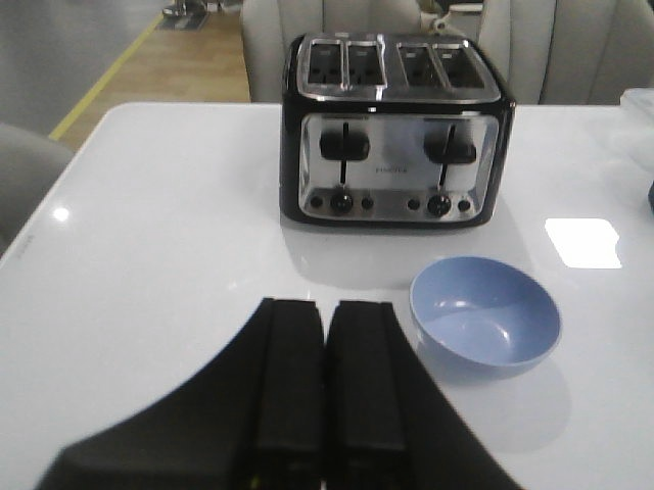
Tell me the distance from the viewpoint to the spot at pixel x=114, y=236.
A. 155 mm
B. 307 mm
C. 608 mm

C

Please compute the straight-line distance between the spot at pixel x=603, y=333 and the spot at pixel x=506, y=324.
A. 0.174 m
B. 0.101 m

B

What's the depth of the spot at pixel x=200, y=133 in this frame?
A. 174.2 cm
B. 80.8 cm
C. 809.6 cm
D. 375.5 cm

B

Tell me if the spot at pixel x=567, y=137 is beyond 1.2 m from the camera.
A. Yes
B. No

B

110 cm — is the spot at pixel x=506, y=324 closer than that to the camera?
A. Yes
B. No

A

